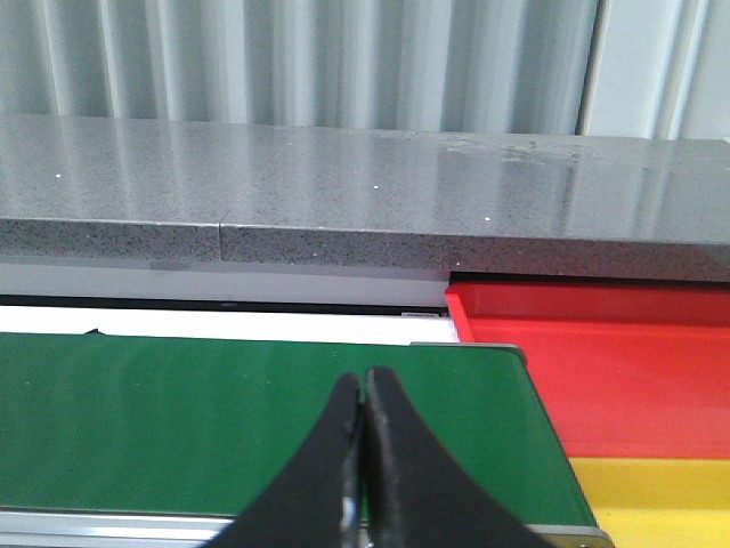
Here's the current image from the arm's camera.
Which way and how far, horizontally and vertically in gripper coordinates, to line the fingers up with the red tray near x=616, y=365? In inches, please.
Right by 8.5 inches, then down by 7.3 inches.
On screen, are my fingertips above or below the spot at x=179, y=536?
Above.
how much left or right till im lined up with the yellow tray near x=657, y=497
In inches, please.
Right by 6.9 inches.
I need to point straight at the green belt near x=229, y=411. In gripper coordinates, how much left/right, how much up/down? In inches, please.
Left by 3.0 inches, then down by 4.6 inches.
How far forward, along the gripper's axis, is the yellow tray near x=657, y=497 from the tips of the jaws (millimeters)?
173 millimeters.
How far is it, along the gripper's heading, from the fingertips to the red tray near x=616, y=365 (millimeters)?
331 millimeters.
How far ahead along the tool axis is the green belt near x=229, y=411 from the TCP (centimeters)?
16.6 centimeters.
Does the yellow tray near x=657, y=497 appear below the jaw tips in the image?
Yes.
